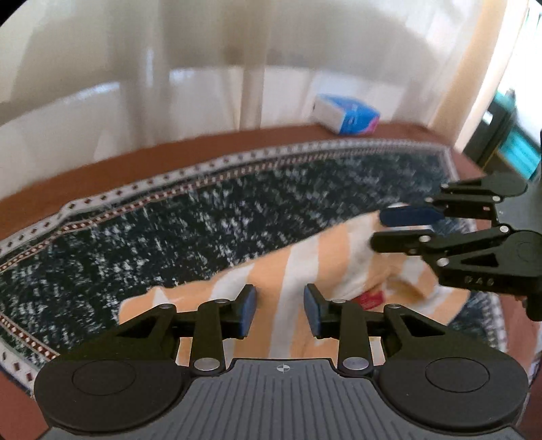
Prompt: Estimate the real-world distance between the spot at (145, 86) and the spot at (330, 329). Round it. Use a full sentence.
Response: Measured in 3D, the distance from the spot at (145, 86) to the spot at (330, 329) is 0.40 m.

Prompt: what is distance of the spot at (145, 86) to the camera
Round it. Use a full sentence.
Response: From where the picture was taken, the spot at (145, 86) is about 0.30 m away.

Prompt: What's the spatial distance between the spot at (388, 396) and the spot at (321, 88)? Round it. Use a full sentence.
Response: Measured in 3D, the distance from the spot at (388, 396) to the spot at (321, 88) is 0.58 m.

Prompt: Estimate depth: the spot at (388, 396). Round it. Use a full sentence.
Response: The camera sees the spot at (388, 396) at a depth of 0.04 m.

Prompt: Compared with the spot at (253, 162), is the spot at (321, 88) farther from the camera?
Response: Yep.

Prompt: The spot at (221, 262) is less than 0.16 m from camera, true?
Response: Nope.

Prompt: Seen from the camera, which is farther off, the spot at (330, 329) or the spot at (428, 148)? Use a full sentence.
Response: Between the spot at (428, 148) and the spot at (330, 329), the one that lies farther from the camera is the spot at (428, 148).

